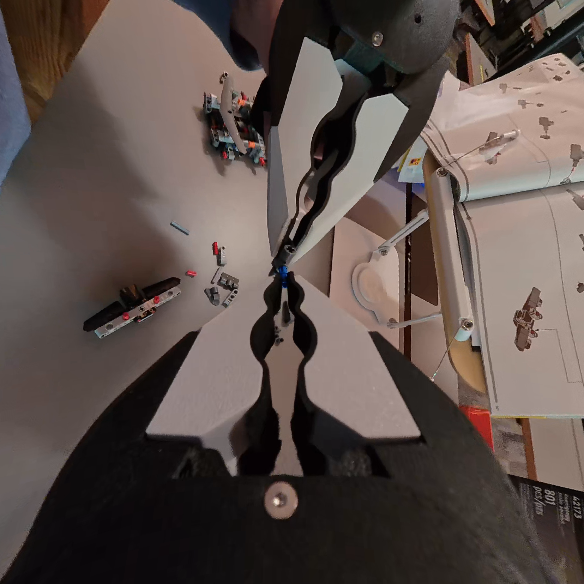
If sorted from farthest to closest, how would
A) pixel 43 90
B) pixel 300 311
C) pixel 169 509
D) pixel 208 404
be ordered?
pixel 43 90 → pixel 300 311 → pixel 208 404 → pixel 169 509

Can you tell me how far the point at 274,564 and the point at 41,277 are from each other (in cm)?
31.6

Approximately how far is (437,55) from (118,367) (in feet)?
1.092

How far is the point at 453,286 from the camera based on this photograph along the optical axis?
32.5 centimetres

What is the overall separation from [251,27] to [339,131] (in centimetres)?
10.7

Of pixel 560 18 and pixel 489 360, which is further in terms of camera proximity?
pixel 560 18

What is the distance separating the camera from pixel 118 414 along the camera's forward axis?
6.5 centimetres

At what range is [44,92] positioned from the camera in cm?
75.8

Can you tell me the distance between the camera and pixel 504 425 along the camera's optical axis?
273.9cm

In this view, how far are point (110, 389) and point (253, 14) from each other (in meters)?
0.318

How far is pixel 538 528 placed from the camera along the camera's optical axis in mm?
360

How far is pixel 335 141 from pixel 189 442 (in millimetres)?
173

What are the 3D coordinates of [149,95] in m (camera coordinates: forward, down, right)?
(0.359, -0.242, -0.178)

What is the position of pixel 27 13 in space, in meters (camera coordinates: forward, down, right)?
(0.600, -0.573, -0.550)

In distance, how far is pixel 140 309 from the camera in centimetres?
27.9

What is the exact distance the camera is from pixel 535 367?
30.1cm

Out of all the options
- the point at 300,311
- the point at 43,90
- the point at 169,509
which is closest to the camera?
the point at 169,509

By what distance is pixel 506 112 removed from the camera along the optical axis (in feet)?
1.272

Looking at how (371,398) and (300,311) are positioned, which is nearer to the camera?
(371,398)

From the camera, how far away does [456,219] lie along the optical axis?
1.168ft

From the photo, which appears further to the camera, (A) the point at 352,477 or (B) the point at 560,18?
(B) the point at 560,18

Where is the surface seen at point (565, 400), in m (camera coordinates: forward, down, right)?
(0.291, 0.111, 0.276)

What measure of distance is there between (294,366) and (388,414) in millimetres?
325
